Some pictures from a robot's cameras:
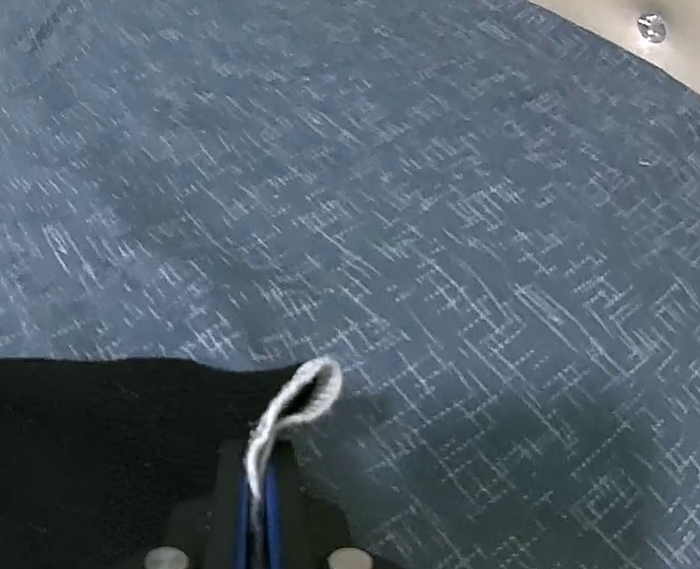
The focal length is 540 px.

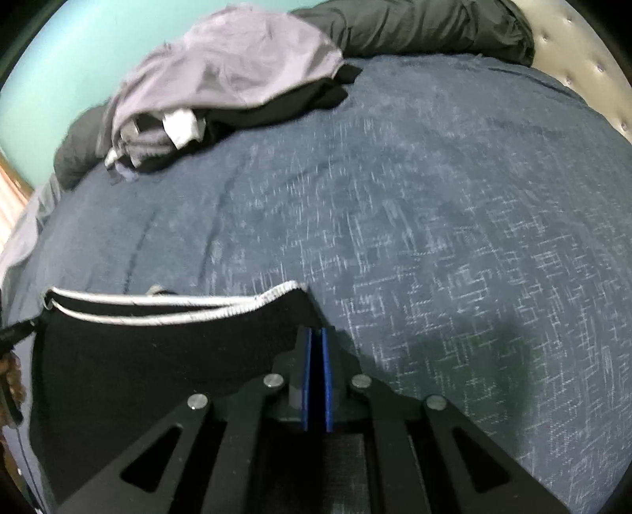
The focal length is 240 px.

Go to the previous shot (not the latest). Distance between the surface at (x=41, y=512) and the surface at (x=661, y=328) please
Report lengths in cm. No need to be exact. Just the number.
24
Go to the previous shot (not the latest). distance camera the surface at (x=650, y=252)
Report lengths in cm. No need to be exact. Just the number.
21
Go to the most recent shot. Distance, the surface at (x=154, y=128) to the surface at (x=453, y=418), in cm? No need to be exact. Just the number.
52
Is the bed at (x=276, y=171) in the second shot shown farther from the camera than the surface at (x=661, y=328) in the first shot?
Yep.
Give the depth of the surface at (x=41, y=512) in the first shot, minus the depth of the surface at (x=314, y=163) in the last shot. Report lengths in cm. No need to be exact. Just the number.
-8
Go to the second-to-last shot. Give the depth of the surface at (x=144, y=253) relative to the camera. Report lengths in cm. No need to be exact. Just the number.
22
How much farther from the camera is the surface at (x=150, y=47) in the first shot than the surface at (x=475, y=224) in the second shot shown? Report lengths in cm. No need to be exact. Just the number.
18
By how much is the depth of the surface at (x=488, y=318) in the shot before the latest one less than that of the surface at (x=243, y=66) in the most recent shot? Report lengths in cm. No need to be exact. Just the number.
12
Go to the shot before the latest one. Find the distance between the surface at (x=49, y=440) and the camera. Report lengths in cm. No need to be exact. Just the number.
16
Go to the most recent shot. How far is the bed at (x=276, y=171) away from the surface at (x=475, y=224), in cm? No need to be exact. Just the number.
19
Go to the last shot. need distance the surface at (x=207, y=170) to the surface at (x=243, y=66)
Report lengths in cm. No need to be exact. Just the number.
24
